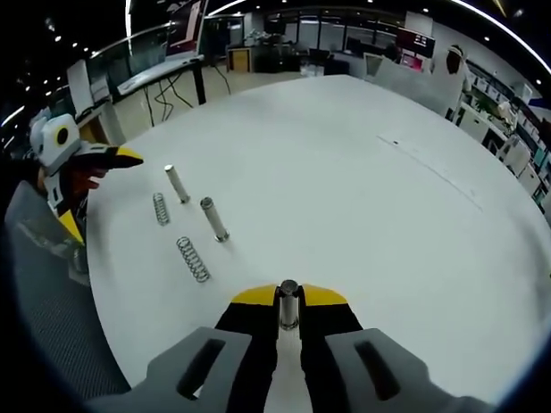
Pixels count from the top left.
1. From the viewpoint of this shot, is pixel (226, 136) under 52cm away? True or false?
true
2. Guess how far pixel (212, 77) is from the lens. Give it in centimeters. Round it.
353
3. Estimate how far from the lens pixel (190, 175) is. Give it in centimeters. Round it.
27
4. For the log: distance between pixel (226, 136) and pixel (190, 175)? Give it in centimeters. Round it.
12
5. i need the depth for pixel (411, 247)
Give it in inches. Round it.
7
